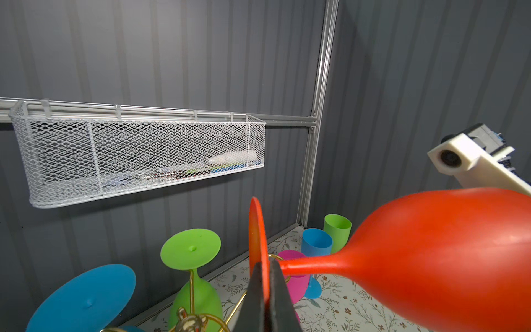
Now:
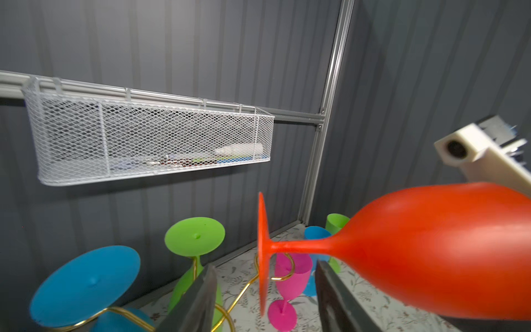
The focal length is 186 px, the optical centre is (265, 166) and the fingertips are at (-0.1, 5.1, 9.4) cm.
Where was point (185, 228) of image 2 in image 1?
[181, 241]
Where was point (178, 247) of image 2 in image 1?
[174, 261]
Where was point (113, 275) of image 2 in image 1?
[106, 296]
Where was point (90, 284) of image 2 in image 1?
[86, 306]
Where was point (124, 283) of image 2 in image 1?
[119, 303]
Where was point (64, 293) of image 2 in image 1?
[57, 318]
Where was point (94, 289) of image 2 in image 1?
[89, 311]
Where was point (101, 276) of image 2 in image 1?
[96, 298]
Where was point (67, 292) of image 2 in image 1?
[61, 317]
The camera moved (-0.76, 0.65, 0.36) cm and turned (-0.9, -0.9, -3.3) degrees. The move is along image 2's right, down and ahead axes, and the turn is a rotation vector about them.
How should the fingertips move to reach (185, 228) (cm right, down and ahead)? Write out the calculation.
Match in image 1: (181, 241)
Lens distortion: small
Corrected for the turn = (181, 241) rotated by (0.9, 0.9, 3.3) degrees = (181, 232)
Shift in x = 181 - 185 = -4 px, too small to triangulate
Estimated depth ~ 26.2 cm
Right of the camera ~ -11.3 cm
Down from the camera ~ 8.2 cm
Offset = (right, down, depth) - fingertips = (-11.3, 8.2, 26.2) - (-0.1, 5.1, 9.4) = (-11.2, 3.1, 16.8) cm
Would closing now pinch that exact spot? no
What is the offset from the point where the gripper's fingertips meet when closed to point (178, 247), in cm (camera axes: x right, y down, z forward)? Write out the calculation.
Match in image 1: (174, 261)
Lens distortion: small
Corrected for the turn = (174, 261) rotated by (0.9, 0.9, 3.3) degrees = (173, 251)
Shift in x = 173 - 178 = -5 px, too small to triangulate
Estimated depth ~ 22.9 cm
Right of the camera ~ -10.7 cm
Down from the camera ~ 9.3 cm
Offset = (right, down, depth) - fingertips = (-10.7, 9.3, 22.9) - (-0.1, 5.1, 9.4) = (-10.6, 4.2, 13.5) cm
Would closing now pinch that exact spot? no
